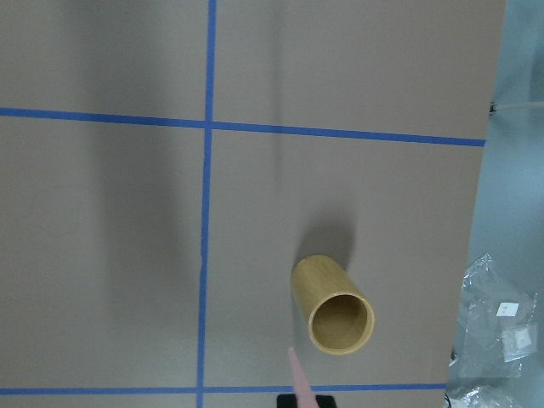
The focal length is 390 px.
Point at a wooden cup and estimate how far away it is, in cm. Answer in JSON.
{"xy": [337, 312], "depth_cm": 54.3}
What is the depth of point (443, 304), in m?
0.618
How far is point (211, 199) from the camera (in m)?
0.545
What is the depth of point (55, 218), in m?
0.526
